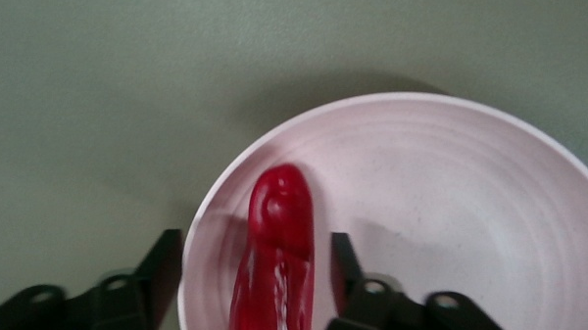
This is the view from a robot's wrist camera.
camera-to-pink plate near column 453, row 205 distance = 174 mm.
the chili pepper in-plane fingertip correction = 9 mm right; 4 mm up.
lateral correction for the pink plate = Right.
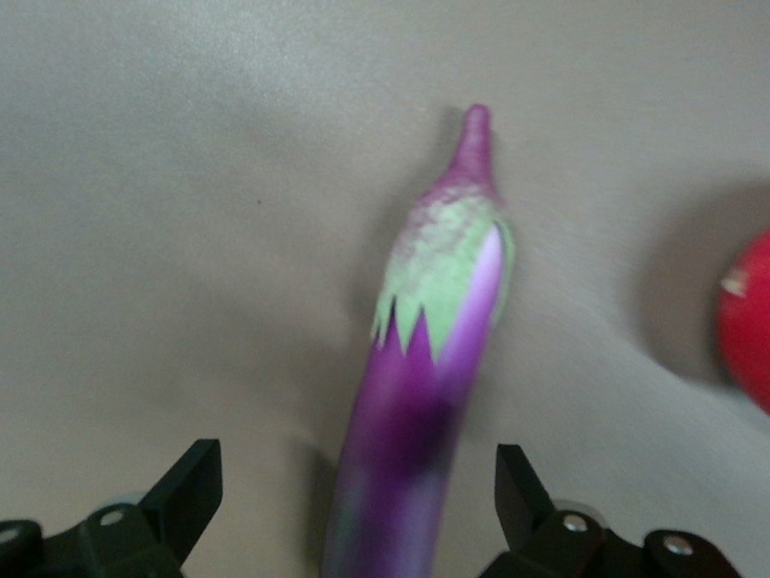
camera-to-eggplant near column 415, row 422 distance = 138 mm.
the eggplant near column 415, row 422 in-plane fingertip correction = 18 mm right; 27 mm up.
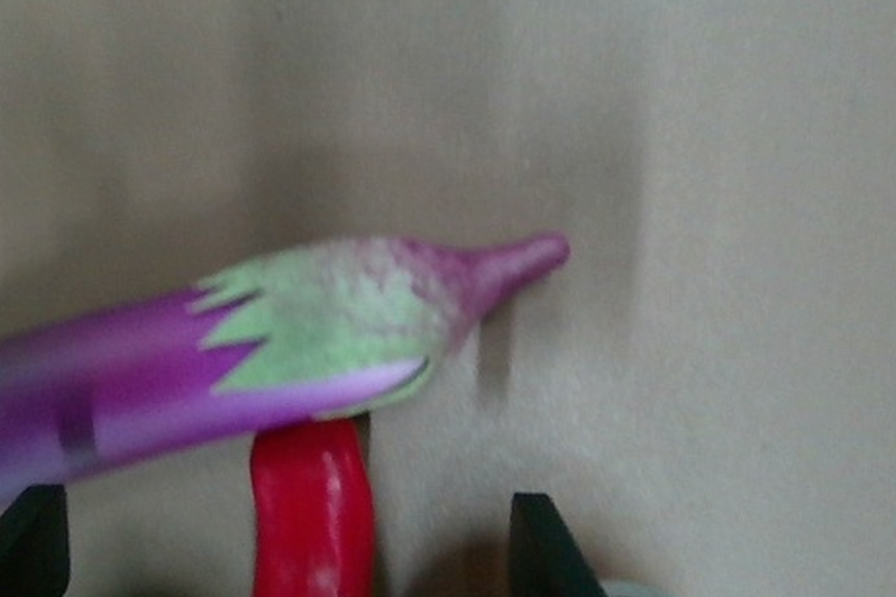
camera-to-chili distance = 156 mm.
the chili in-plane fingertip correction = 5 mm right; 8 mm down.
